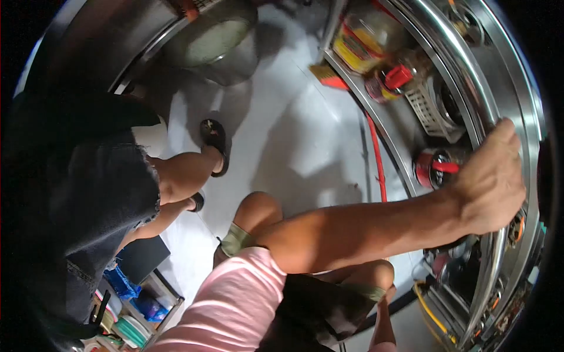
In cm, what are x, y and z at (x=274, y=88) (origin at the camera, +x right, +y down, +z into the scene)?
(-1.2, -39.8, 69.3)

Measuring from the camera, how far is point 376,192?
2.439 feet

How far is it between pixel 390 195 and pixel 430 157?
323 millimetres

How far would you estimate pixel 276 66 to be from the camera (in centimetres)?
66.7

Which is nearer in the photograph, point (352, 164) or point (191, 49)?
point (191, 49)

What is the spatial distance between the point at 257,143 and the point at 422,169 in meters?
0.647

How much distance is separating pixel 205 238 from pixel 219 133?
1.681ft

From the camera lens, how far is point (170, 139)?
2.485 ft

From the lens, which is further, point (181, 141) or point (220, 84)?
point (181, 141)

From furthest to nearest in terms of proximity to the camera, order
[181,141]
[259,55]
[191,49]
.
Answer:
[181,141] > [259,55] > [191,49]

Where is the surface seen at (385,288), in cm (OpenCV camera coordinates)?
(30.9, 30.4, 37.7)

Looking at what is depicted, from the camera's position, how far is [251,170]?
0.758 meters

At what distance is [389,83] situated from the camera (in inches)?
14.57

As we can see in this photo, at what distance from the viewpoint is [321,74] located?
624 millimetres

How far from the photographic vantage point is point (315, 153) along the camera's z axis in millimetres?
736

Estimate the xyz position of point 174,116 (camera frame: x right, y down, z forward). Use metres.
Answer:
(-0.498, -0.322, 0.736)

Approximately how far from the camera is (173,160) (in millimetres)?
405

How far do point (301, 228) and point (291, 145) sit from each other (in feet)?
1.913

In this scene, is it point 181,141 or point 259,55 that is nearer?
point 259,55

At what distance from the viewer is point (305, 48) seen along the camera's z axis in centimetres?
64.3

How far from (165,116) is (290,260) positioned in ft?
2.884

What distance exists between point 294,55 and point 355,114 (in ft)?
1.229

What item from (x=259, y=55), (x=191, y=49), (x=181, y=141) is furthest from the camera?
(x=181, y=141)
